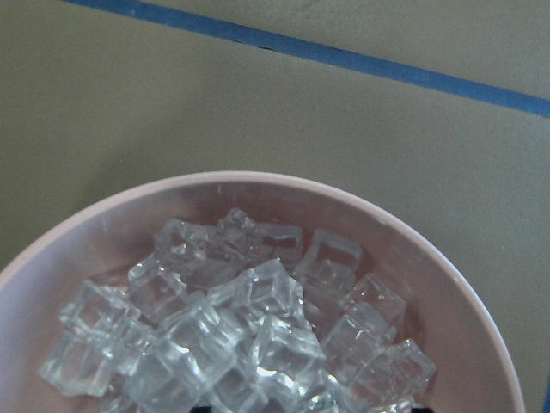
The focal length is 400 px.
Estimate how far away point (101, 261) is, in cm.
16.8
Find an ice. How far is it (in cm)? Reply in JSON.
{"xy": [75, 367], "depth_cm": 17.5}
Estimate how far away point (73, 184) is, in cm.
22.4
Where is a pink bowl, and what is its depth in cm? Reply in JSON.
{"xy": [109, 234], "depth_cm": 14.9}
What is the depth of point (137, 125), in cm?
22.5
